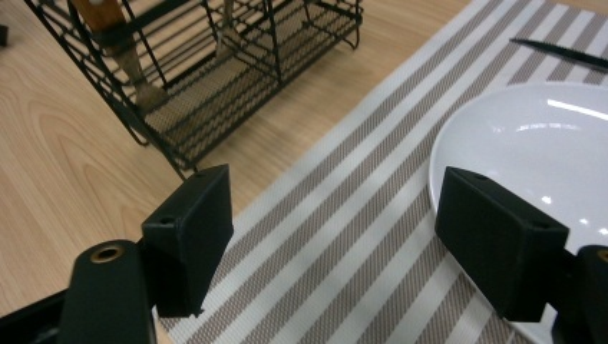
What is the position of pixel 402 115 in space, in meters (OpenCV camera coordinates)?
(0.079, -0.045, 0.250)

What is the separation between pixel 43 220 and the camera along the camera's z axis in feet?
0.723

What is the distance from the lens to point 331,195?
214mm

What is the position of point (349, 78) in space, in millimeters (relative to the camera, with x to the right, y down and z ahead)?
(41, -84, 280)

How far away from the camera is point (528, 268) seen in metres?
0.067

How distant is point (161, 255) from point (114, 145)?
229 millimetres

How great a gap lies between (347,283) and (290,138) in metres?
0.117

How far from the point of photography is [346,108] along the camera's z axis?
26.0cm

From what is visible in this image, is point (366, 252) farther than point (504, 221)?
Yes

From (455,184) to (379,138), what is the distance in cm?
15.1

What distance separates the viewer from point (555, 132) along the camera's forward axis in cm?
22.4

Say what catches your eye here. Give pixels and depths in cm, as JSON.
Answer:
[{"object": "striped placemat", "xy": [344, 215], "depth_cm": 20.5}]

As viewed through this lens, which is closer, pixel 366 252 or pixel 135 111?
pixel 135 111

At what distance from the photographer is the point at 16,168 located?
9.81 inches

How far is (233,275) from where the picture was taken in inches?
7.41

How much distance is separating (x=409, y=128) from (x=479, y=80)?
8.5 cm

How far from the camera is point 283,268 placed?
0.188 meters
